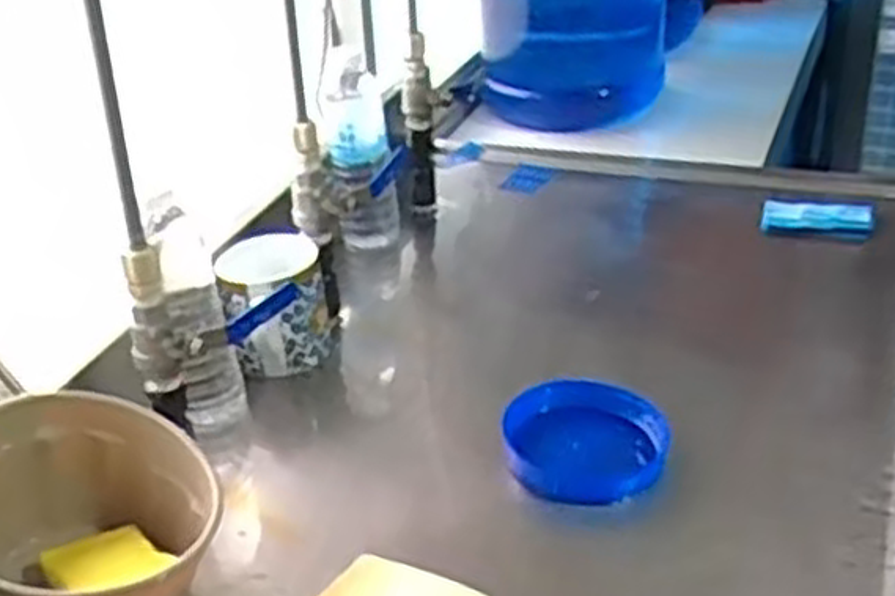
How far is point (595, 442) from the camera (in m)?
0.831
